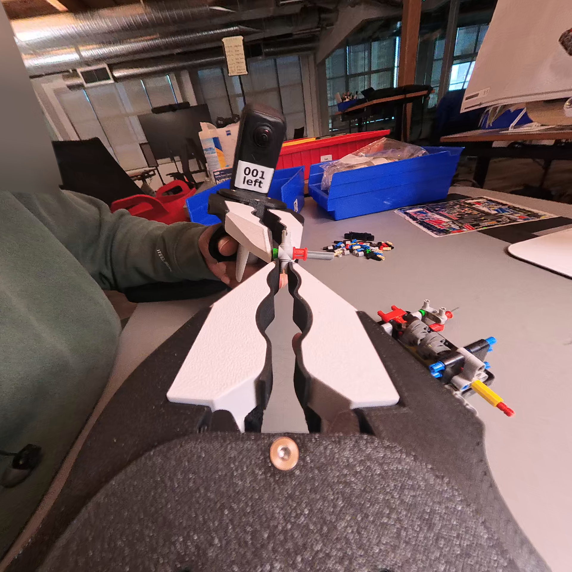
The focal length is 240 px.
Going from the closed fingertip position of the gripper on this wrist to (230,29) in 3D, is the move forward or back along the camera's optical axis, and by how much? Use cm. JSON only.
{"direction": "forward", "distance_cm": 435.0}

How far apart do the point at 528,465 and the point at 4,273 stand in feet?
1.306

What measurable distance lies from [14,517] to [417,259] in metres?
0.452

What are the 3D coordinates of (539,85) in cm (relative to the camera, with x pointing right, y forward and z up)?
(30.6, 28.9, 24.2)

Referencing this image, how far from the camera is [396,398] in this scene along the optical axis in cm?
6.4

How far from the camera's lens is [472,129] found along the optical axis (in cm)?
328.7

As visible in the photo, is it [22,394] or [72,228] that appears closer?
[22,394]

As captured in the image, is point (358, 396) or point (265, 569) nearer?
point (265, 569)

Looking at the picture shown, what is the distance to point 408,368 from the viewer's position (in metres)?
0.072

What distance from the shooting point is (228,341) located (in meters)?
0.080

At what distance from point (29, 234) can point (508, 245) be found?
1.921 feet

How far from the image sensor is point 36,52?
3984 millimetres

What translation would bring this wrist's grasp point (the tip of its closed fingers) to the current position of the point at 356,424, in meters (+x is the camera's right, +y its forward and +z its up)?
(0.017, -0.095, -0.048)

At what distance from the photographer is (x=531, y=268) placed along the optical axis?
0.954 feet

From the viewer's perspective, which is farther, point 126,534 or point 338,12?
point 338,12

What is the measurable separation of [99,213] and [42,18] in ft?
19.986

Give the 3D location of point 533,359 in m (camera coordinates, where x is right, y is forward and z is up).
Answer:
(0.199, 0.193, -0.059)

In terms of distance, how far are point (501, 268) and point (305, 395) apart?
1.157ft

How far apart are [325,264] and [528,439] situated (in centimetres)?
27.9

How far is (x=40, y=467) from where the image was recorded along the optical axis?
6.60 inches

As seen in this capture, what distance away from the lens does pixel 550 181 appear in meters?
1.873

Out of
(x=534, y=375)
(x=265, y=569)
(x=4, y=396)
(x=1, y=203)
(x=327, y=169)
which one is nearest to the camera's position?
(x=265, y=569)

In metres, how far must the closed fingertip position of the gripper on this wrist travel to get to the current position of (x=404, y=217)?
0.444

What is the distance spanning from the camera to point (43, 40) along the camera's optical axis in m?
3.756

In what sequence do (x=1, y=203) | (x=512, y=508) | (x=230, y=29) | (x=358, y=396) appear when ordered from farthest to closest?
(x=230, y=29) → (x=1, y=203) → (x=512, y=508) → (x=358, y=396)

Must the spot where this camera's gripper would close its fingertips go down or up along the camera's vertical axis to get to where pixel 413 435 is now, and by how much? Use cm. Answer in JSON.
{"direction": "down", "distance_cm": 4.9}

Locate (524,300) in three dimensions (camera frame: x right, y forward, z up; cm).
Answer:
(24.7, 24.9, -1.5)
